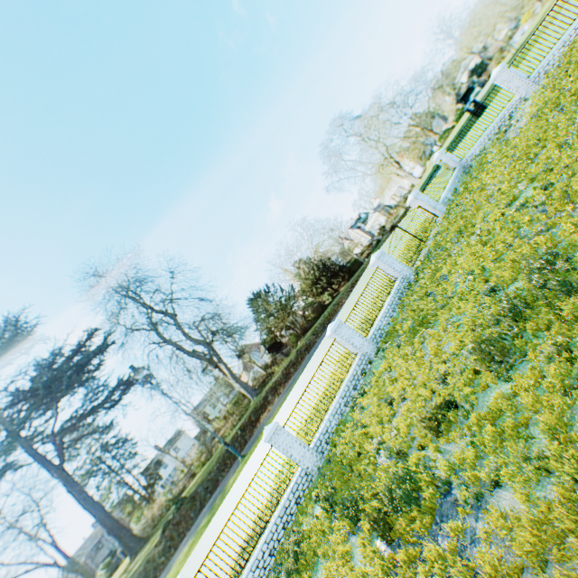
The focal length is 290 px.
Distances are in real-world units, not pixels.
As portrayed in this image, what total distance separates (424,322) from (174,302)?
6148cm

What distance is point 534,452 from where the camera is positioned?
11.7ft

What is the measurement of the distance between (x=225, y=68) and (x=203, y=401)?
215 feet

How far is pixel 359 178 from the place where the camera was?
59938mm

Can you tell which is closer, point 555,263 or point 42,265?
point 555,263

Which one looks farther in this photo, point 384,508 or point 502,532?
point 384,508

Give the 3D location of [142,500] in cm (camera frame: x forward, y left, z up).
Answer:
(5416, 2750, -3969)

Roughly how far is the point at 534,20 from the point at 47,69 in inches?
2920

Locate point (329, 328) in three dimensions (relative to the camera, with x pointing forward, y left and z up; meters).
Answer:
(13.88, -1.93, -1.89)

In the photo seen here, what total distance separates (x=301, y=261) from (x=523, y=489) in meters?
63.2

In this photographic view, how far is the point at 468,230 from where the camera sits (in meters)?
11.7

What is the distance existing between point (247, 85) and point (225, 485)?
78197 millimetres

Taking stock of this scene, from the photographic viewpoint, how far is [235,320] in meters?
66.4

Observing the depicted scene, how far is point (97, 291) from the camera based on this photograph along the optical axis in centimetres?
5791

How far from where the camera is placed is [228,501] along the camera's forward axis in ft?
108

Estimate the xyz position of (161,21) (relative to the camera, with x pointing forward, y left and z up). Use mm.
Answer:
(47125, 20838, 43664)

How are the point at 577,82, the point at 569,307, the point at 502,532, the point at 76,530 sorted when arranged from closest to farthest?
1. the point at 502,532
2. the point at 569,307
3. the point at 577,82
4. the point at 76,530

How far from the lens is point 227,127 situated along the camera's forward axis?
5688 centimetres

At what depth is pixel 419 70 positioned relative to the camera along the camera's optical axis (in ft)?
164

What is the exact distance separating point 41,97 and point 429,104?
65.4m

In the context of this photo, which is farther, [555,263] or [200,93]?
[200,93]

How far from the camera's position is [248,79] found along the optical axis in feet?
175

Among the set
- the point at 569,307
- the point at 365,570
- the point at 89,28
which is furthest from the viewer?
the point at 89,28
